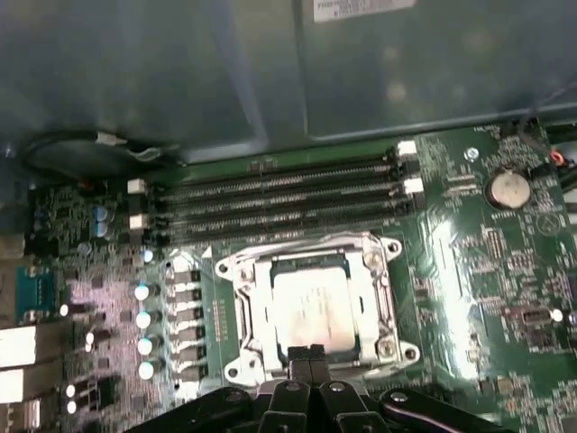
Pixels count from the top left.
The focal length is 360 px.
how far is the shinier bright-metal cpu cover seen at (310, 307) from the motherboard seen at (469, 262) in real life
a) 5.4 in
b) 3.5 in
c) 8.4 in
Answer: b)
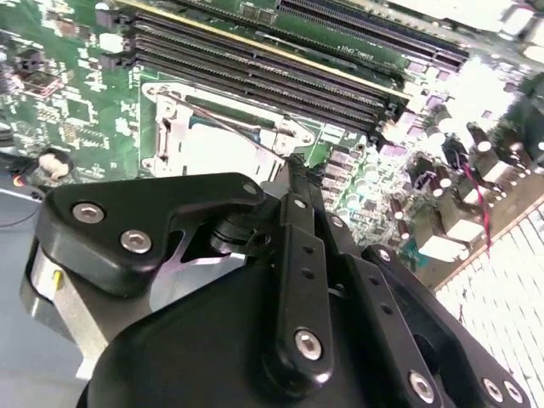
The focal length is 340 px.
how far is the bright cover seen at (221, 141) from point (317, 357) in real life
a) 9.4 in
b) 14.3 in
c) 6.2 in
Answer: c)
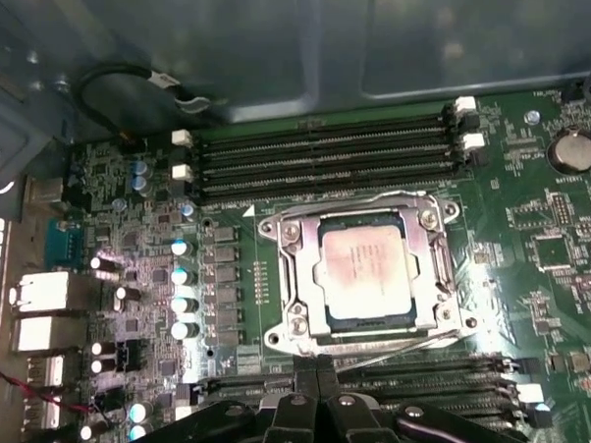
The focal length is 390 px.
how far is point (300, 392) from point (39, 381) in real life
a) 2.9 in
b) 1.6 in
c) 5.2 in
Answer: c)
